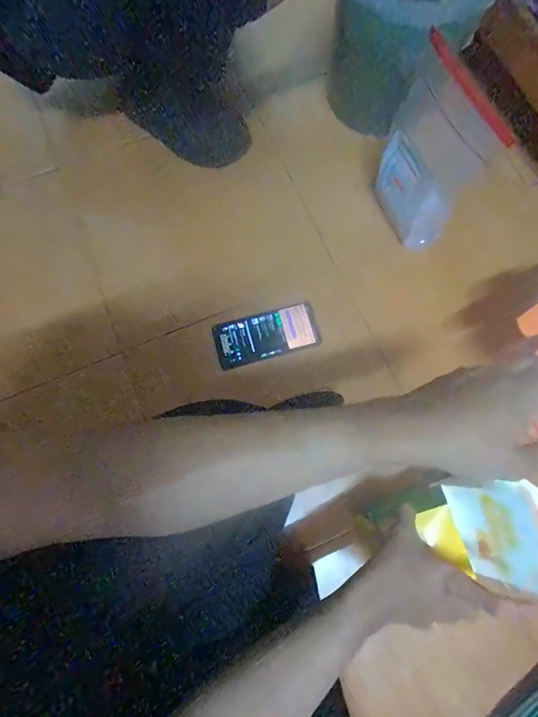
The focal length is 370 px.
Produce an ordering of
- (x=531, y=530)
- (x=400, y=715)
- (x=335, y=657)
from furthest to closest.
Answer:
(x=400, y=715) → (x=531, y=530) → (x=335, y=657)

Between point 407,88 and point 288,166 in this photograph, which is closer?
point 407,88

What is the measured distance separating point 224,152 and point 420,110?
0.391m

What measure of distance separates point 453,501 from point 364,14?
698mm

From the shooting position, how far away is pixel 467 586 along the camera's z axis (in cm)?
39.1

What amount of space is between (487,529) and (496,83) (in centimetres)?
66.0

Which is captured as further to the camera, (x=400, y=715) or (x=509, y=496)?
(x=400, y=715)

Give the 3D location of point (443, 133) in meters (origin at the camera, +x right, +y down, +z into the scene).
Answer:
(0.277, -0.358, 0.576)

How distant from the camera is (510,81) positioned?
1.882ft

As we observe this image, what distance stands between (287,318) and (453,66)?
44.2cm

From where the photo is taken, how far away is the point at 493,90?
1.886 ft

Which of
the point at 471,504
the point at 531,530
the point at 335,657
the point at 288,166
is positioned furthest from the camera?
the point at 288,166

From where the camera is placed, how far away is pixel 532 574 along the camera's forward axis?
394mm

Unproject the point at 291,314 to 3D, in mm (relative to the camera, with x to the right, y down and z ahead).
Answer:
(38, -75, 615)

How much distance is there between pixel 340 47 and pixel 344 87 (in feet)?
0.174

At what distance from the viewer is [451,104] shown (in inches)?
21.74

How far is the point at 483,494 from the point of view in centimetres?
45.0

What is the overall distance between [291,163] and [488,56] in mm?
342

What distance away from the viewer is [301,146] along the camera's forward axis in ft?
2.262

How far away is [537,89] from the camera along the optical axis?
576 millimetres

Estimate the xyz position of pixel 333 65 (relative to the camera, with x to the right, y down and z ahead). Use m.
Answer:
(0.105, -0.473, 0.586)

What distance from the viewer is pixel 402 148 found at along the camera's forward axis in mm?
603

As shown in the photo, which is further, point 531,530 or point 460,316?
point 460,316
